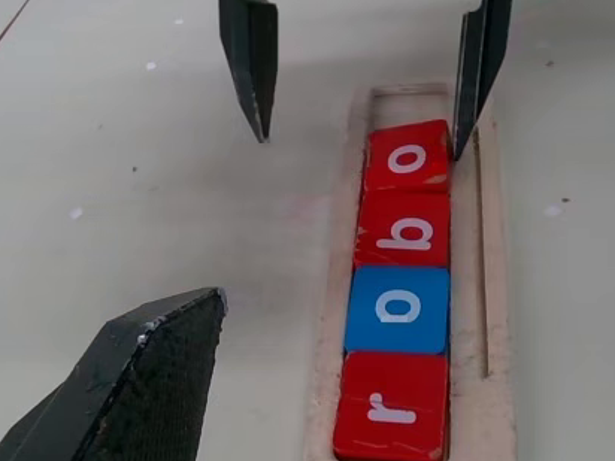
**Could you work out the distance between point 396,379 and point 544,129?
(a) 0.081 m (b) 0.120 m**
(b)

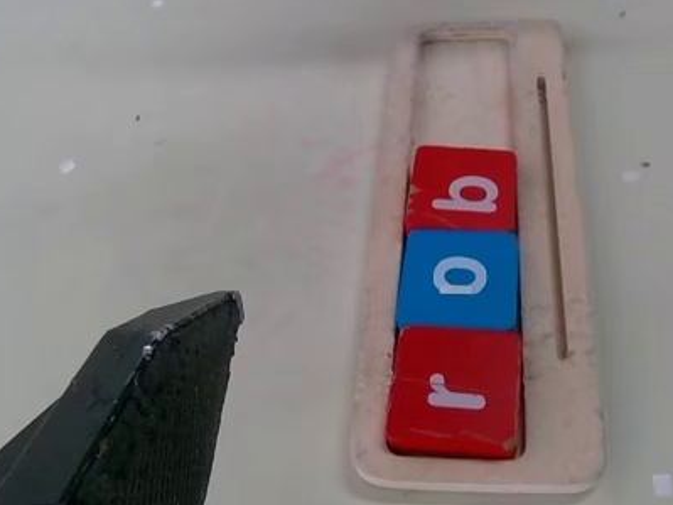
**Could you work out the distance between point 560,134 and point 351,347?
(a) 0.171 m (b) 0.026 m (c) 0.092 m (d) 0.049 m**
(c)

